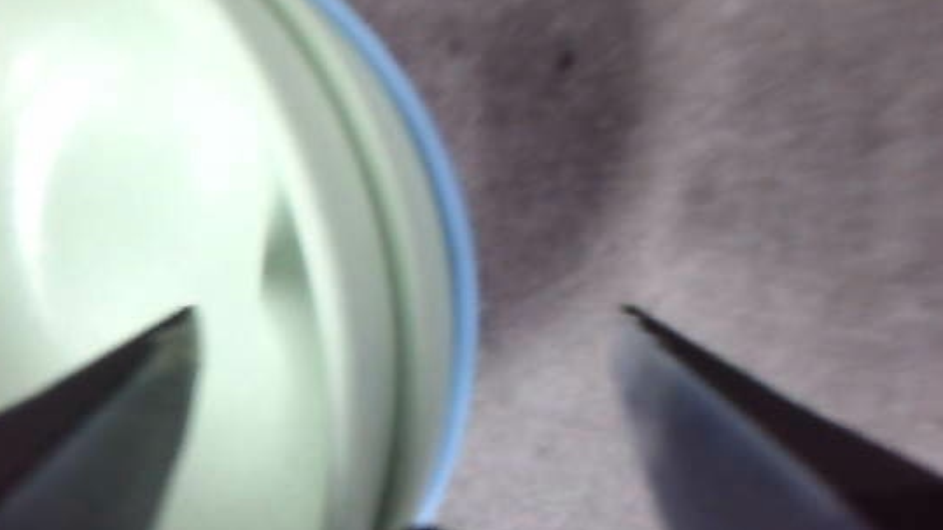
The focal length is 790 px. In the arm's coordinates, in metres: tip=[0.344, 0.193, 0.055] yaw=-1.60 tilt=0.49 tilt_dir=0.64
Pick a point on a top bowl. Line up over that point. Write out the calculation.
Top bowl: pixel (32, 160)
Where the gripper would land: (468, 294)
Gap right in the picture ≈ -0.089 m
Gap up in the picture ≈ 0.028 m
Picture right, in the arm's axes = (cos(yaw), sin(yaw)) = (cos(-1.60), sin(-1.60)) = (-0.029, -1.000)
Picture up, in the arm's axes = (-sin(yaw), cos(yaw)) = (1.000, -0.029)
Move = gap right × picture right + gap up × picture up = -0.089 × (-0.029, -1.000) + 0.028 × (1.000, -0.029) = (0.031, 0.088) m
Target = tip + move = (0.344, 0.193) + (0.031, 0.088) = (0.375, 0.281) m
Length of the move = √(0.031² + 0.088²) = 0.093 m
Lined up already (within 0.02 m)? 0.093 ≥ 0.02, so no
